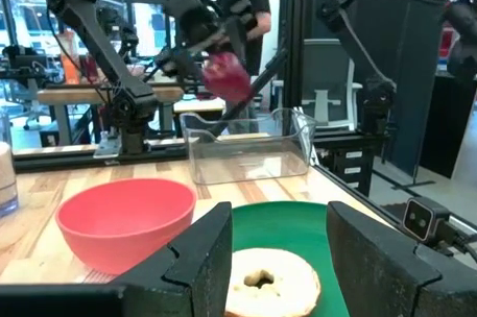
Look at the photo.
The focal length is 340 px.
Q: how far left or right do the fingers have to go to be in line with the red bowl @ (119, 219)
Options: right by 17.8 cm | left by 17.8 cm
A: left by 17.8 cm
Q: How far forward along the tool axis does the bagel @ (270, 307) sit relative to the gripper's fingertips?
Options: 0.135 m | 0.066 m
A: 0.135 m
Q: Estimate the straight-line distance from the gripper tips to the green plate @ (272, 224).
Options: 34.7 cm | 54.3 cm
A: 34.7 cm
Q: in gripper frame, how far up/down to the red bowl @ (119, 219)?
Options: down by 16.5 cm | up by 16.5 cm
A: down by 16.5 cm
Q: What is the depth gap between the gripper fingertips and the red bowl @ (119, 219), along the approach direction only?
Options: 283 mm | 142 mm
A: 283 mm
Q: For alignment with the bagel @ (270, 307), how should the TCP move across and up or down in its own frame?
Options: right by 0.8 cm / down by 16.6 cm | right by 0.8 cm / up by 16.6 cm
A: right by 0.8 cm / down by 16.6 cm
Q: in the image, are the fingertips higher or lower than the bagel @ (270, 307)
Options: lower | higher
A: higher
